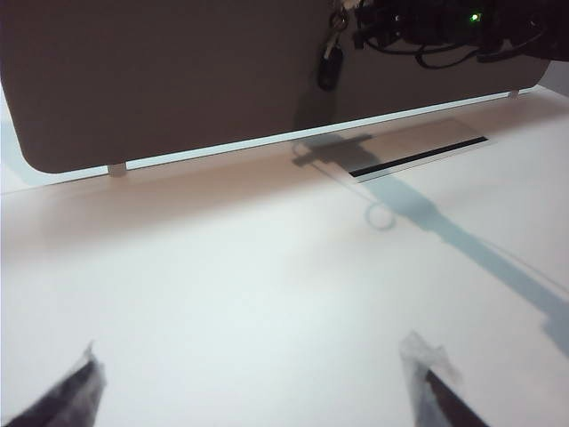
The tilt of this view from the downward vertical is 52 deg.
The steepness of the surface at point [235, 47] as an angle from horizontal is 87 deg.
